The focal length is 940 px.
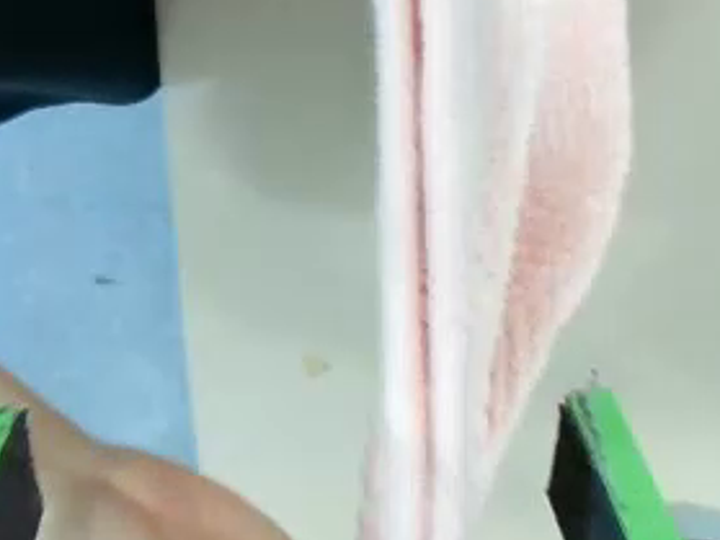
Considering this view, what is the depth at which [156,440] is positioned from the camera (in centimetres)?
193.2

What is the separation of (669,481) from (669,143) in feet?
0.767

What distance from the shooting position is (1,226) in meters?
1.869

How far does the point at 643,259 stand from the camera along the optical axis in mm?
561

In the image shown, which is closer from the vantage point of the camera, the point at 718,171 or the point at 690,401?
the point at 718,171

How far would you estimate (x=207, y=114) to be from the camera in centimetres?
62.1

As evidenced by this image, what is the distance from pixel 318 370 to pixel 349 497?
107 millimetres

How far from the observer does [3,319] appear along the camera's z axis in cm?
195.7

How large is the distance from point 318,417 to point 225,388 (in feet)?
0.245

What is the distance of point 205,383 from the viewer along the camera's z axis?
0.702 meters

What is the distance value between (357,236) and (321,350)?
0.301ft

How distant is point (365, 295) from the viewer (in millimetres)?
630

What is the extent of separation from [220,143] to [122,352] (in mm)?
1336

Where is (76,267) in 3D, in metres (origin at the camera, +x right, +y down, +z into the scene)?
(-0.573, 0.001, 1.839)

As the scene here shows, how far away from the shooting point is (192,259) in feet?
2.185

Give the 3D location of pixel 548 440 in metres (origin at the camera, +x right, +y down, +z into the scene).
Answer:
(0.129, 0.117, 0.626)

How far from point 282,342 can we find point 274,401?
51mm

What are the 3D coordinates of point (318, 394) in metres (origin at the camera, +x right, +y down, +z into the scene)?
(-0.029, 0.089, 0.671)

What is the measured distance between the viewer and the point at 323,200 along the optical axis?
2.014 ft
